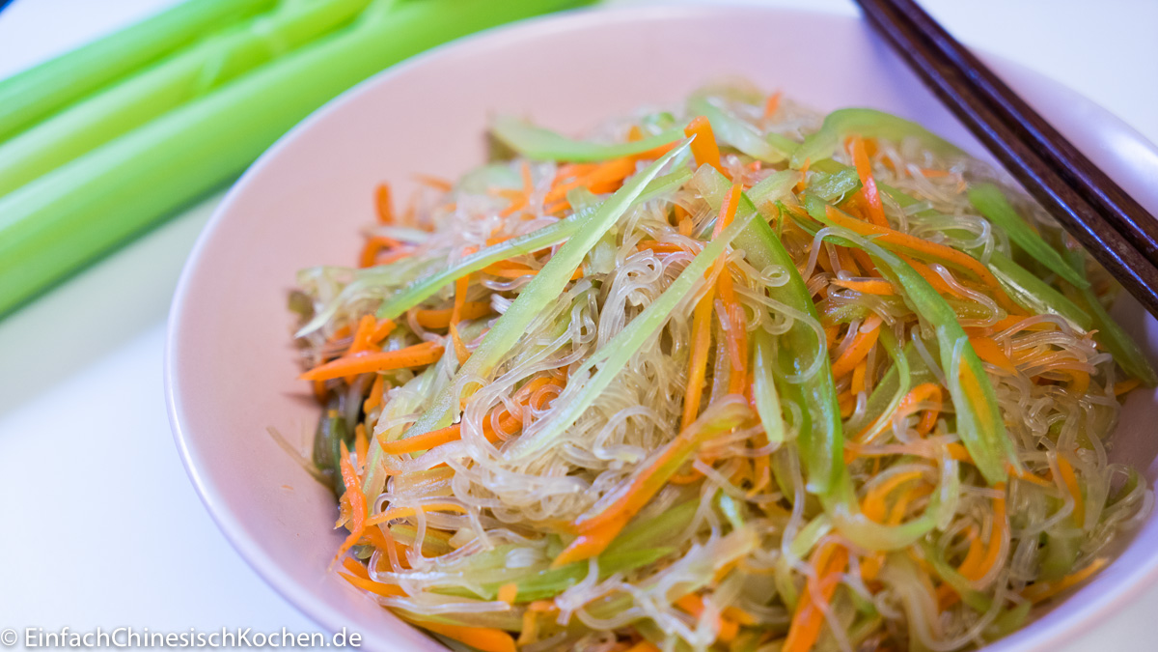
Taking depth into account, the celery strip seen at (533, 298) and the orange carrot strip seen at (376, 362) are 1.4 in apart.
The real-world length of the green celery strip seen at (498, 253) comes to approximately 2.9 in.
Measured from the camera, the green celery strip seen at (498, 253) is 6.2 in away.
